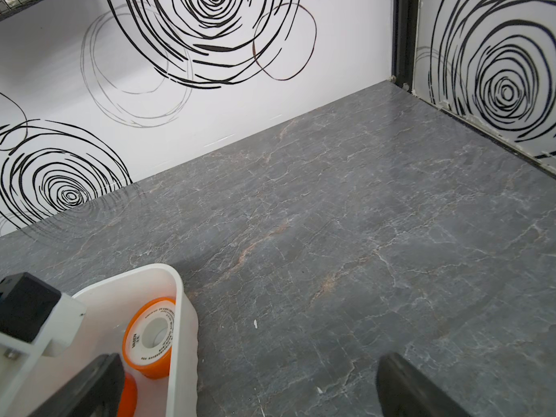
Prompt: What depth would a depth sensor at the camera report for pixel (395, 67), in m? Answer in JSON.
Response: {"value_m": 0.580}

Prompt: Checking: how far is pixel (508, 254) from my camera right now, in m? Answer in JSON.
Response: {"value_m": 0.270}

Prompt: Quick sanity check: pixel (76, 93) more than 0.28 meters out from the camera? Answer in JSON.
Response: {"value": true}

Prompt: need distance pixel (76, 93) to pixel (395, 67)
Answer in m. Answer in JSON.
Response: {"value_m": 0.629}

